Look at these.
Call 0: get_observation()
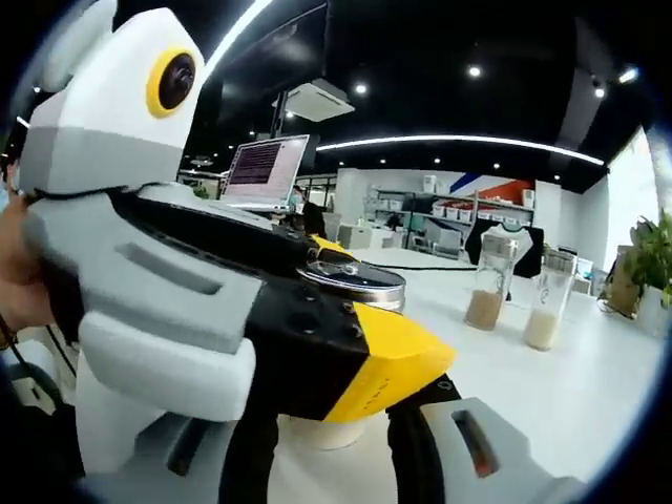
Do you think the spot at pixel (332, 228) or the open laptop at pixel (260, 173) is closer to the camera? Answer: the open laptop at pixel (260, 173)
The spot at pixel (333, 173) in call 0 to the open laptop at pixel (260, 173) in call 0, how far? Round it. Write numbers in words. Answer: five hundred fifteen centimetres
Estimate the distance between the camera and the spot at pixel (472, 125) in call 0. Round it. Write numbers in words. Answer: two hundred eighty-four centimetres
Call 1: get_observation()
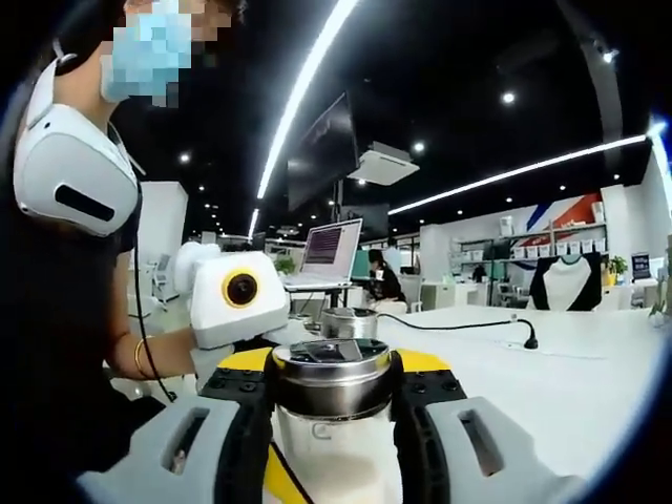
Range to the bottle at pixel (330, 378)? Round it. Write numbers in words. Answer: eight centimetres
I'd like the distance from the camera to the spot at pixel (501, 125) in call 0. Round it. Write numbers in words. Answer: two hundred forty-four centimetres
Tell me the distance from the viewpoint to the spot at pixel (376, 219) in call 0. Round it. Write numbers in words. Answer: five hundred forty-four centimetres
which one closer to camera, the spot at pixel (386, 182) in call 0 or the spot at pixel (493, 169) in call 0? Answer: the spot at pixel (493, 169) in call 0
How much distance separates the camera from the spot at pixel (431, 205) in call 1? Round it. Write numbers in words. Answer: five hundred eighteen centimetres
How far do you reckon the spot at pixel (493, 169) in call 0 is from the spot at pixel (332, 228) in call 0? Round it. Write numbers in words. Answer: four hundred twenty-six centimetres
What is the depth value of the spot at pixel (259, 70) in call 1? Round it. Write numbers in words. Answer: one hundred seventy centimetres
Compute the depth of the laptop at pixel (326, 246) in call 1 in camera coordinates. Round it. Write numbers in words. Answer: ninety-six centimetres
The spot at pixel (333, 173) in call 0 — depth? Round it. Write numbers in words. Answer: five hundred fifty-two centimetres
